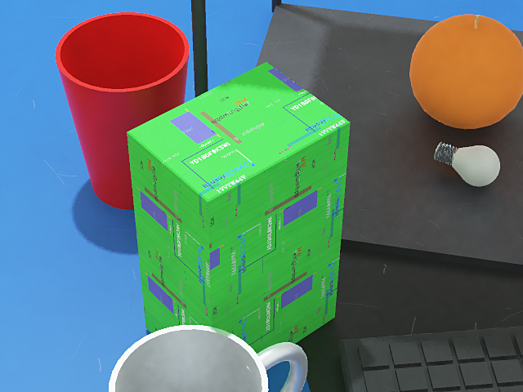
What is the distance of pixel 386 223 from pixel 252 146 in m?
0.203

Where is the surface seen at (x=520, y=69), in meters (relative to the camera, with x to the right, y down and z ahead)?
(0.181, -0.088, 0.803)

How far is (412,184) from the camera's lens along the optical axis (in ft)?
2.627

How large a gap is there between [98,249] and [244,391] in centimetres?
19.0

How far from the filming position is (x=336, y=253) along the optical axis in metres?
0.678

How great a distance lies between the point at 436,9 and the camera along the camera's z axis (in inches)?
38.16

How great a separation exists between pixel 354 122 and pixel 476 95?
0.321 ft

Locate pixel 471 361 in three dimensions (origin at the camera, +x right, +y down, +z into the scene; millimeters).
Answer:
(124, 98, 679)

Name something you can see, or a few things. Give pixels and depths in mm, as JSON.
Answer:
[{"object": "bulb", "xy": [471, 162], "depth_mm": 782}]

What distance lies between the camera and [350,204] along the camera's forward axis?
0.785 m

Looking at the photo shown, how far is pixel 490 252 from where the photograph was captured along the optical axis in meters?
0.753

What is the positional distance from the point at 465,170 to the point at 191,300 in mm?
243

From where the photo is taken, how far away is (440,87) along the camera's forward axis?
80.0 centimetres

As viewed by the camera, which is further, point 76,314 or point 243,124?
point 76,314

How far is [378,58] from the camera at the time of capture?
2.971 ft

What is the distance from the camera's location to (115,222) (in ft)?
2.568

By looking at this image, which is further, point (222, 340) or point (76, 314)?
point (76, 314)

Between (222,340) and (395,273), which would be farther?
(395,273)
